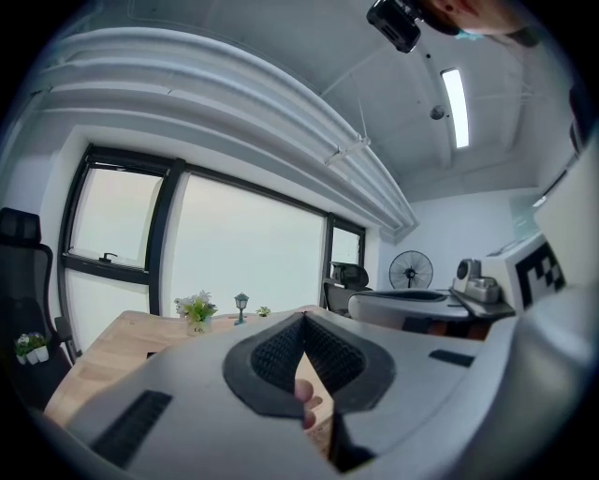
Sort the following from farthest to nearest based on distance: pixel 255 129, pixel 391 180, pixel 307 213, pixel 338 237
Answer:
pixel 338 237 → pixel 307 213 → pixel 391 180 → pixel 255 129

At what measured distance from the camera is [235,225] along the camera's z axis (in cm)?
113.0

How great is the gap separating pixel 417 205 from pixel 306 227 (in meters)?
2.478

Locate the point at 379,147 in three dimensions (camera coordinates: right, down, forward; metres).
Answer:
(1.393, -1.678, 2.067)

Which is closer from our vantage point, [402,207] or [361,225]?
[402,207]

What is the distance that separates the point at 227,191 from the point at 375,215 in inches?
79.63

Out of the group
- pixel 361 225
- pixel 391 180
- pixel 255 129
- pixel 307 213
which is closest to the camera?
pixel 255 129

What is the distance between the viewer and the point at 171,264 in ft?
2.657

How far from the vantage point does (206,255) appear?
977 millimetres

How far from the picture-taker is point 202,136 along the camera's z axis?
67.8 cm

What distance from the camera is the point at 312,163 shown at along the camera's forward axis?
1170 millimetres

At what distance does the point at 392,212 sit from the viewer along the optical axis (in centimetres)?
197.9

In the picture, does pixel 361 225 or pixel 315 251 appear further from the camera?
pixel 361 225

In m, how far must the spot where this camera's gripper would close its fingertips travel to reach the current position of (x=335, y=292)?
1.021

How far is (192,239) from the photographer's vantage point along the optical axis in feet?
3.014

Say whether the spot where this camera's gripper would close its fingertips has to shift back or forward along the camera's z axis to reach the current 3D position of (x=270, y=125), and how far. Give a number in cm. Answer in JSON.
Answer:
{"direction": "forward", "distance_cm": 63.1}

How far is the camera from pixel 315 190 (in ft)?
4.155

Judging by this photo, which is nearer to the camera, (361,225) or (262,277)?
(262,277)

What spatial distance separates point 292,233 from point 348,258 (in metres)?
1.009

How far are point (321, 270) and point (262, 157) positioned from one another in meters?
1.333

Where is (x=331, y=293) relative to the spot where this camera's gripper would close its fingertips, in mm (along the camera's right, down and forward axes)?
(233, 375, 973)

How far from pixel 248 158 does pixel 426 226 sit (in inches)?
120.64

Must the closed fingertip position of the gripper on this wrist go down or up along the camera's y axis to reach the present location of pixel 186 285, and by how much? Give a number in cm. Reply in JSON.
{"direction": "down", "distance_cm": 28.5}

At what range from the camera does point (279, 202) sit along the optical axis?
139.8 cm

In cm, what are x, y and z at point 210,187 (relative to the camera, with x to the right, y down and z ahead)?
(-76.1, -44.7, 100.3)

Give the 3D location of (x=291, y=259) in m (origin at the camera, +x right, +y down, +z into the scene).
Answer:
(-0.109, 0.191, 1.452)

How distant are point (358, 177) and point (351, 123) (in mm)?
1151
